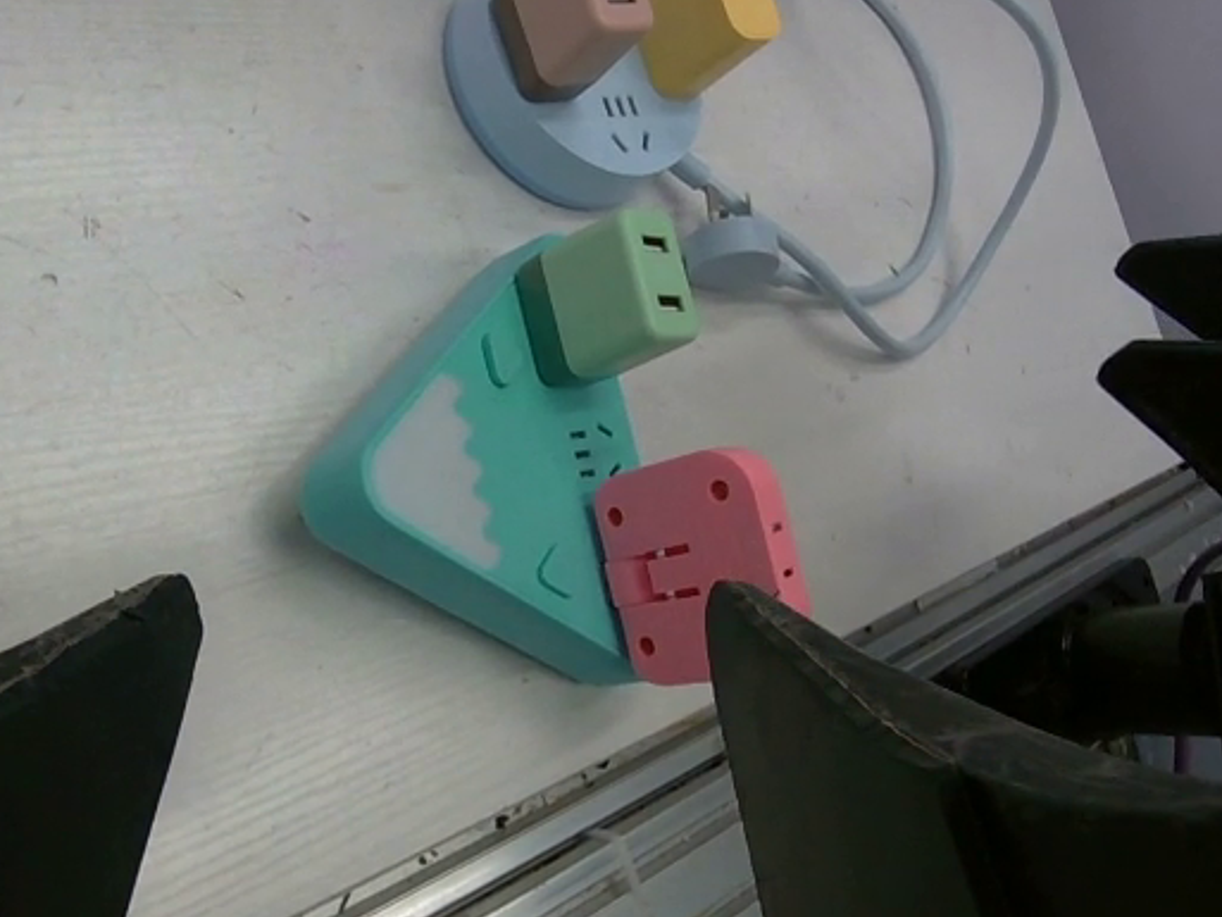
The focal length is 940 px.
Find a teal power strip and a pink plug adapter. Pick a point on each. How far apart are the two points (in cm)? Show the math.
Teal power strip: at (456, 487), depth: about 25.8 cm
Pink plug adapter: at (694, 522), depth: about 26.3 cm
Offset in the image plane: about 6.8 cm
Depth offset = 26.3 - 25.8 = 0.5 cm
Straight-line distance = sqrt(offset in the image plane^2 + depth offset^2) = sqrt(6.8^2 + 0.5^2) = 6.8 cm
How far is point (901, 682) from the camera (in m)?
0.098
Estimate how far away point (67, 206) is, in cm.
26.2
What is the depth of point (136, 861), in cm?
12.7
